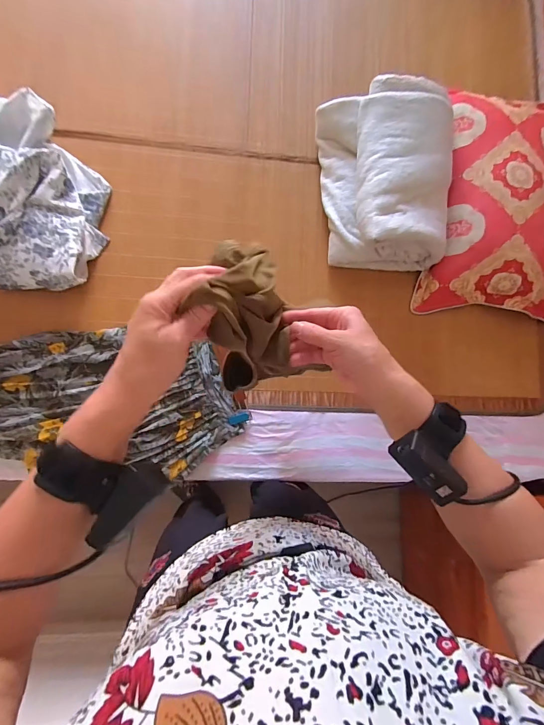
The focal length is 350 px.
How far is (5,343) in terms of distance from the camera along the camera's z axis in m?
0.897

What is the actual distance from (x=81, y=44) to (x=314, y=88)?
0.688 meters

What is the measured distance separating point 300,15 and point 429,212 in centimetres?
76.0

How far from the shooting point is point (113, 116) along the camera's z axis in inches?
38.46

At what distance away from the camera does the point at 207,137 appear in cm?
100.1

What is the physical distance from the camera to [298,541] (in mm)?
402

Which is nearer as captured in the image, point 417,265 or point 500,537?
point 500,537

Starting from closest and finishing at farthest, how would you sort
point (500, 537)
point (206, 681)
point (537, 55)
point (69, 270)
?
point (206, 681) → point (500, 537) → point (69, 270) → point (537, 55)

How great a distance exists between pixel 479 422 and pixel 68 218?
4.010ft

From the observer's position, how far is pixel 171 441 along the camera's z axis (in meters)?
0.882

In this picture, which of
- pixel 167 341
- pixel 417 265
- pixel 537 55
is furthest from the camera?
pixel 537 55

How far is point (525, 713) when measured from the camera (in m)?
0.187

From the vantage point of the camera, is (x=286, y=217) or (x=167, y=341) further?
(x=286, y=217)

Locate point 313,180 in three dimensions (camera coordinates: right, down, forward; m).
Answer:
(0.119, -0.529, 1.018)

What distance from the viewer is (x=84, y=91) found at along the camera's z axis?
0.980 meters

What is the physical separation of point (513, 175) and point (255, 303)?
0.980m

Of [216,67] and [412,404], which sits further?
[216,67]

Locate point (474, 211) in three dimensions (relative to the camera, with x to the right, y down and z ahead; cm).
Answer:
(52.9, -39.5, 91.5)

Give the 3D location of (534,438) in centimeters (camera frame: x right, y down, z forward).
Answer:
(79.4, 23.2, 106.1)

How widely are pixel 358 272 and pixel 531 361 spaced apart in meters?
0.583

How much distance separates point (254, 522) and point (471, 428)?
794 millimetres

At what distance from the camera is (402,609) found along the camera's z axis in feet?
0.826

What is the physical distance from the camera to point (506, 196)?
0.905m
